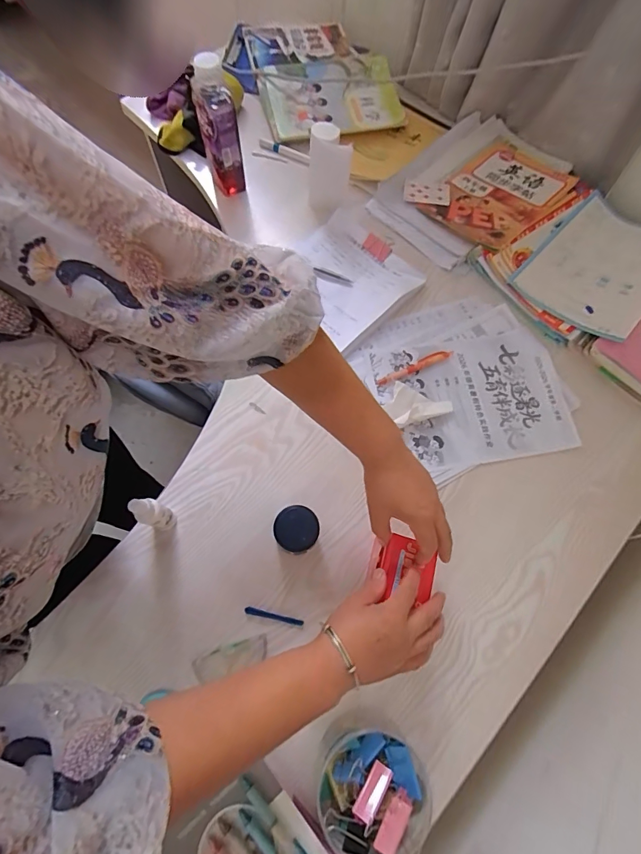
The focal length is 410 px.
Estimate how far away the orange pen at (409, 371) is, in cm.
65.1
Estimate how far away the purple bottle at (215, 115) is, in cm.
67.6
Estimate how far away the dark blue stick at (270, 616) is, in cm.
52.4
